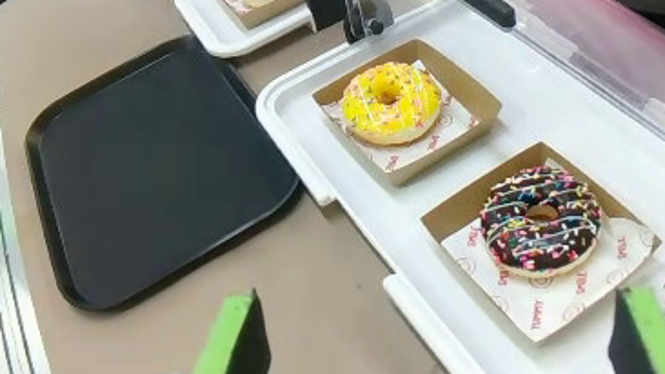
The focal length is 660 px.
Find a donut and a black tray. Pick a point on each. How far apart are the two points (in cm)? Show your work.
Donut: at (540, 216), depth ≈ 48.5 cm
Black tray: at (155, 166), depth ≈ 69.0 cm
Offset across the image ≈ 37.4 cm
Depth offset = 69.0 − 48.5 = 20.5 cm
Straight-line distance = √(offset across the image² + depth offset²) = √(37.4² + 20.5²) = 42.6 cm
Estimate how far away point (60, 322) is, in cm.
55.8
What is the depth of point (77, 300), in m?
0.563
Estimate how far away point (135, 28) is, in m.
0.928
